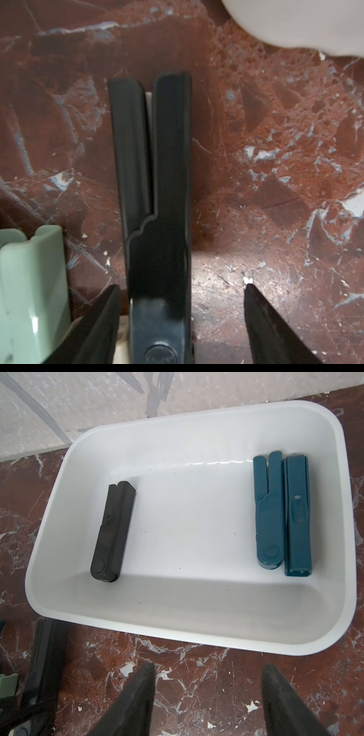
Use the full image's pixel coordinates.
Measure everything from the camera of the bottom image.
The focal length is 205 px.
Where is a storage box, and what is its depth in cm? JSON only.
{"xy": [346, 514], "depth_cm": 18.2}
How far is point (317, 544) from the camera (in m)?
0.228
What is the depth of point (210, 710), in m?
0.229
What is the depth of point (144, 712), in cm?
8.1
